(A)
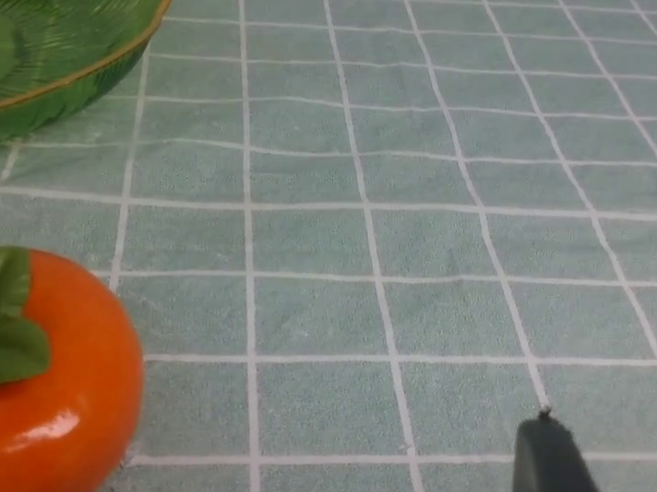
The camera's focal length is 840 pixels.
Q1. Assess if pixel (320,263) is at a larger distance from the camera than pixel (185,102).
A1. No.

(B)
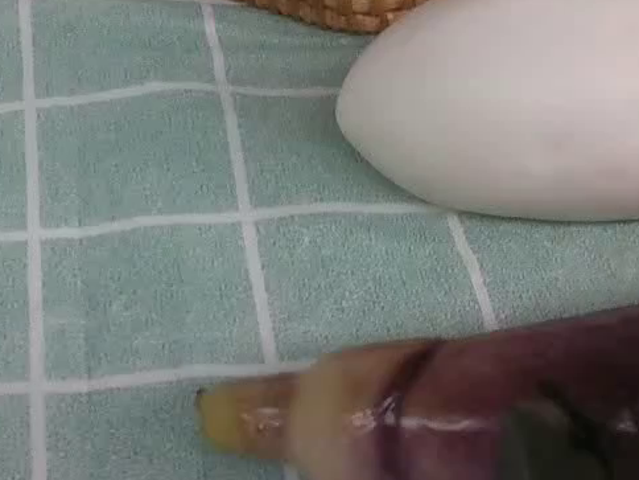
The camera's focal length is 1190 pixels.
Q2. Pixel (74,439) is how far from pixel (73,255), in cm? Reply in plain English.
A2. That's roughly 5 centimeters.

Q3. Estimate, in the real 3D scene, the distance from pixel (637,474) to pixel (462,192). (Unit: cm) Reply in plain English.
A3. approx 8 centimeters

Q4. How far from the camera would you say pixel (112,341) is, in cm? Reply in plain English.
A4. 24 centimeters, roughly.

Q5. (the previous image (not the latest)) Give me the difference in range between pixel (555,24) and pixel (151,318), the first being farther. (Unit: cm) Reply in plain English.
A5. 21 centimeters, approximately.

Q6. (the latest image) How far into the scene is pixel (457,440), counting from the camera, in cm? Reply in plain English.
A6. 21 centimeters, roughly.

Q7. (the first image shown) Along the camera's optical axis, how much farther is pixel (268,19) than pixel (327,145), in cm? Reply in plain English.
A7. by 8 centimeters

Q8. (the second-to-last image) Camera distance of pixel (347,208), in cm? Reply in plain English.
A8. The camera is 34 centimeters from pixel (347,208).

